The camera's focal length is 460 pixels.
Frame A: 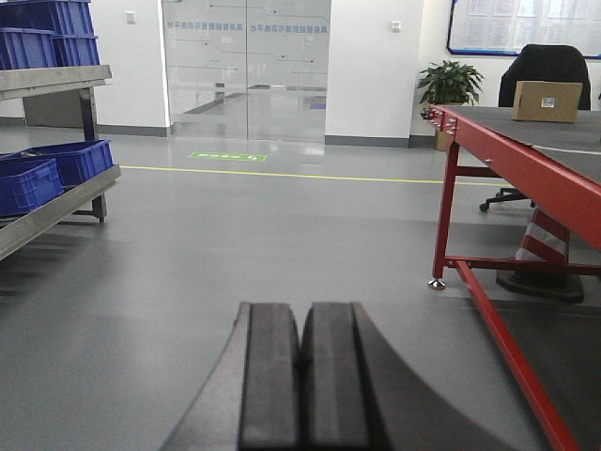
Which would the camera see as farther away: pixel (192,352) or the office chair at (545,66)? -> the office chair at (545,66)
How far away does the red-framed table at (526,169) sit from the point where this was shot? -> roughly 1.17 m
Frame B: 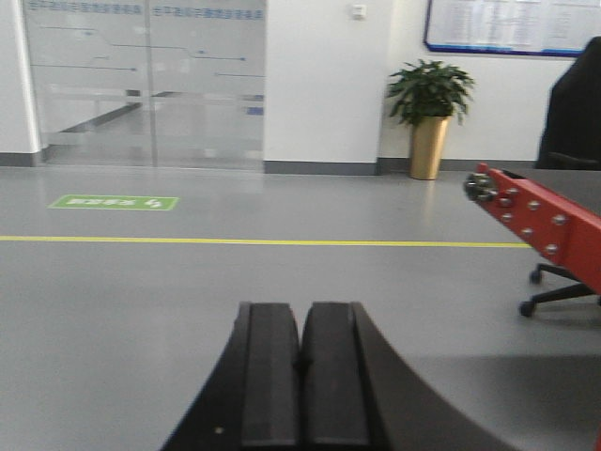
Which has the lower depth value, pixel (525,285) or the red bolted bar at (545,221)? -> the red bolted bar at (545,221)
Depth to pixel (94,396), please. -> roughly 1.35 m
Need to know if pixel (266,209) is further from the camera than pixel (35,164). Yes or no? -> no
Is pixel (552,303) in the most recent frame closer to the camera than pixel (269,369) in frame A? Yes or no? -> no
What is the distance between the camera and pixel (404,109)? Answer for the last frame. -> roughly 3.64 m
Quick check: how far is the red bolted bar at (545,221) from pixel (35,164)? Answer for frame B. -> roughly 3.80 m
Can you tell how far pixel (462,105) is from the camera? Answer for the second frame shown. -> roughly 3.62 m
